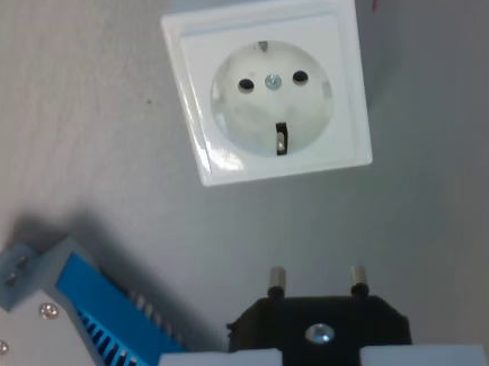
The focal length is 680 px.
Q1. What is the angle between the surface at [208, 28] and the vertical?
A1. around 69 deg

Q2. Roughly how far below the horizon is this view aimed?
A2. around 62 deg

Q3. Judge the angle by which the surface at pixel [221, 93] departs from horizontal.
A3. around 69 deg

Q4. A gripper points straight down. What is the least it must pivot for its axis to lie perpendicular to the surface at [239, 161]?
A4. around 1 deg

